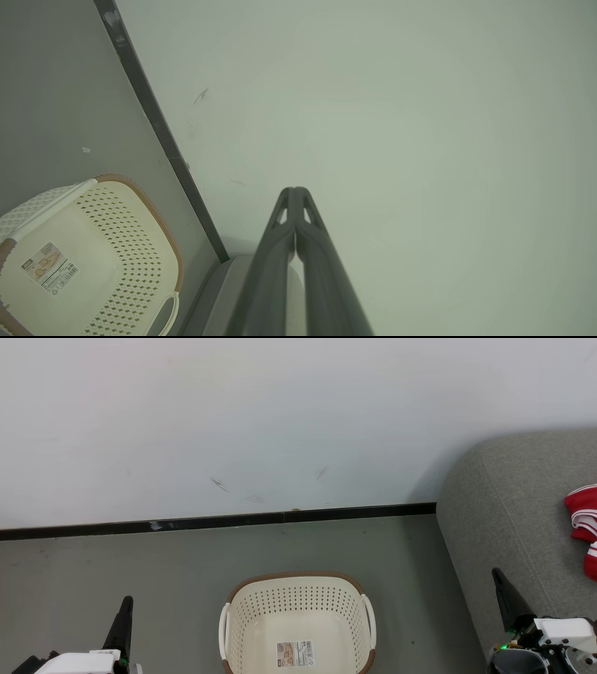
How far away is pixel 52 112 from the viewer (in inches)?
14.71

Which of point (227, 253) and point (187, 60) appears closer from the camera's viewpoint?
point (187, 60)

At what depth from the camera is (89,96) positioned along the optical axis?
1.358 ft

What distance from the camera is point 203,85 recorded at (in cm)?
50.8

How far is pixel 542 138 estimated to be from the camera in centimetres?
41.2

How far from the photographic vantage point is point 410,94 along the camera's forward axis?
429mm

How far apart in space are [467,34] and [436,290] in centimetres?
68.5

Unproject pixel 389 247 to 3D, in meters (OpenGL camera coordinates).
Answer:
(0.250, -0.233, -0.619)

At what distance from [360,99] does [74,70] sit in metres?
0.537

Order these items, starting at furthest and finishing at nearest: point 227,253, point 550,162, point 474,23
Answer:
point 227,253 → point 550,162 → point 474,23

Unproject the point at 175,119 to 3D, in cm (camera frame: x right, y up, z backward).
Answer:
(-30.4, 10.4, -56.2)

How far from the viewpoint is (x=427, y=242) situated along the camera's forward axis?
22.96 inches

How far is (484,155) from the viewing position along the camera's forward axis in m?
0.454

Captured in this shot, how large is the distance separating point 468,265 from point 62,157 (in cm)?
94.3

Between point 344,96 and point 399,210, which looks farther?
point 399,210

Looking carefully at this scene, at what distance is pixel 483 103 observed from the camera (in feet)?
1.339

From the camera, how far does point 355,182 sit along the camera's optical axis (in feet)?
1.781

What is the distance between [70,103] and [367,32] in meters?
0.546

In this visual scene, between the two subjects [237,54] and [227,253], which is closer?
[237,54]

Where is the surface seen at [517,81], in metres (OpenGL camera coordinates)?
(0.382, 0.140, -0.376)

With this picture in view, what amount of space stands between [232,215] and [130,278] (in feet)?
0.931

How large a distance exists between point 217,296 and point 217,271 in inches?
2.90

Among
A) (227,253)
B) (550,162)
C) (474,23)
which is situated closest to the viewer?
(474,23)
